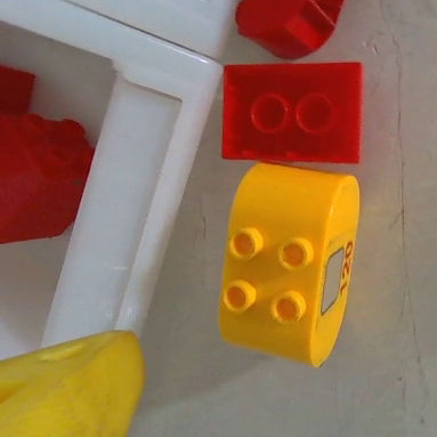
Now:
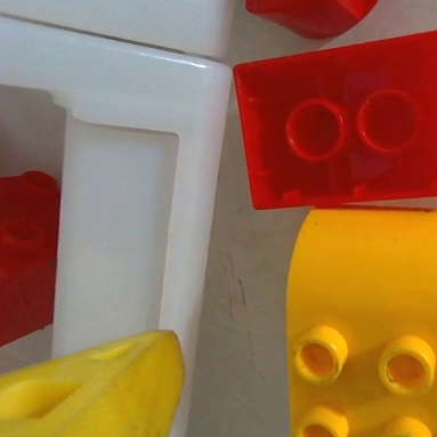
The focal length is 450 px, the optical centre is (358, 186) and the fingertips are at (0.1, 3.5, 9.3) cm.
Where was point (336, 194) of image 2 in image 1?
[275, 155]
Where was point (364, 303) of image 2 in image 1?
[277, 215]
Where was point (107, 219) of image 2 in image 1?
[126, 146]
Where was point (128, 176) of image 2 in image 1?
[146, 120]
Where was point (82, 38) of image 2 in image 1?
[138, 33]
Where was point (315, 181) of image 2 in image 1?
[263, 145]
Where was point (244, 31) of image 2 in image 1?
[238, 47]
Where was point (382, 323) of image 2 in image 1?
[286, 228]
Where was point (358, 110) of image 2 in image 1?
[297, 104]
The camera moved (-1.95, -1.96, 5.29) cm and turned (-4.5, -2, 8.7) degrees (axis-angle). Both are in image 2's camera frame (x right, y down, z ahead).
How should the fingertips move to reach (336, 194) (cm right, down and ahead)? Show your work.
Same point in image 1: (275, 155)
Lens distortion: small
Corrected for the turn = (275, 155) rotated by (4.5, 2, -8.7) degrees = (284, 131)
Parallax in y = 131 - 194 = -63 px
Pixels from centre = 131 - 186 = -55 px
Depth = (focal length * move down - pixels from centre * move ahead) / parallax = (450 * (-1.96) - (-55) * 5.29) / (-63) = (-882 - (-290.95)) / (-63) = -591.05 / (-63) = 9.4 cm
Right of the camera = (x - centre x) * depth / focal length = (336 - 358) * 9.4 / 450 = -0.5 cm
Down from the camera = (y - centre y) * depth / focal length = (194 - 186) * 9.4 / 450 = 0.2 cm
Offset = (right, down, depth) - fingertips = (-0.5, 0.2, 9.4) - (0.1, 3.5, 9.3) = (-0.6, -3.3, 0.1) cm
Between the fingers? no
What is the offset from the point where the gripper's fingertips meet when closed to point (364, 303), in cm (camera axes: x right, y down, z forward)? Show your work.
Same point in image 1: (277, 215)
Lens distortion: small
Corrected for the turn = (277, 215) rotated by (4.5, 2, -8.7) degrees = (296, 190)
Parallax in y = 190 - 303 = -113 px
Pixels from centre = 190 - 186 = 4 px
Depth = (focal length * move down - pixels from centre * move ahead) / parallax = (450 * (-1.96) - 4 * 5.29) / (-113) = (-882 - 21.16) / (-113) = -903.16 / (-113) = 8.0 cm
Right of the camera = (x - centre x) * depth / focal length = (364 - 358) * 8.0 / 450 = 0.1 cm
Down from the camera = (y - centre y) * depth / focal length = (303 - 186) * 8.0 / 450 = 2.1 cm
Offset = (right, down, depth) - fingertips = (0.1, 2.1, 8.0) - (0.1, 3.5, 9.3) = (0.0, -1.4, -1.3) cm
Between the fingers? no
